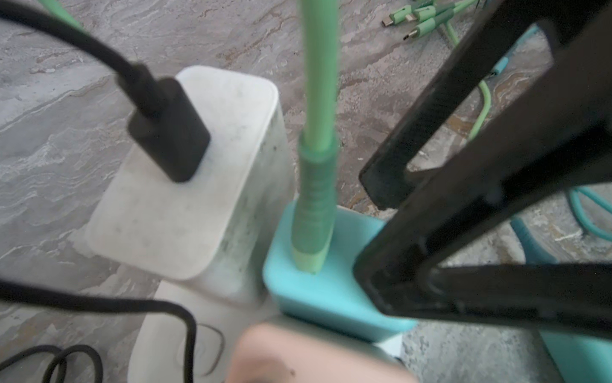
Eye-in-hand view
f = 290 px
- Depth estimate for the surface at column 453, row 267, please. Answer in a sentence.
- Measured from the camera, the surface at column 453, row 267 is 58 millimeters away.
- Depth estimate for the surface at column 189, row 129, please. Answer in a sentence.
- Measured from the camera, the surface at column 189, row 129 is 66 millimeters away.
- Depth estimate for the surface at column 262, row 32, please. Answer in a sentence.
- Measured from the camera, the surface at column 262, row 32 is 221 millimeters away.
- Depth estimate for the surface at column 94, row 161, please. Answer in a sentence.
- Measured from the camera, the surface at column 94, row 161 is 180 millimeters away.
- Depth estimate for the surface at column 232, row 278, please. Answer in a sentence.
- Measured from the camera, the surface at column 232, row 278 is 74 millimeters away.
- Depth estimate for the surface at column 254, row 141, please. Answer in a sentence.
- Measured from the camera, the surface at column 254, row 141 is 74 millimeters away.
